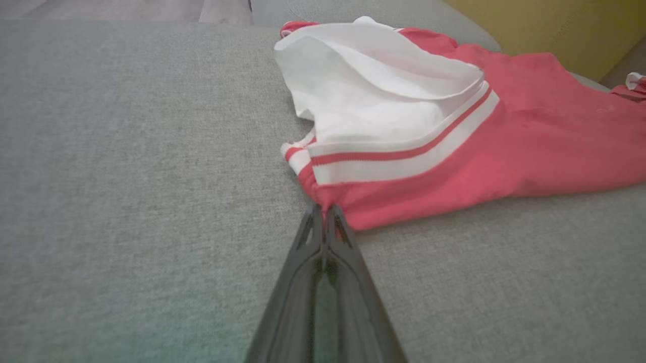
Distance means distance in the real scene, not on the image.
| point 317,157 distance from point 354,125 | 3 cm. |
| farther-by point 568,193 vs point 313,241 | 7 cm. |
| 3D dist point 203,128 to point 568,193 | 23 cm. |
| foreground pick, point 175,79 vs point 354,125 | Point 354,125. |
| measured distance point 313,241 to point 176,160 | 8 cm. |
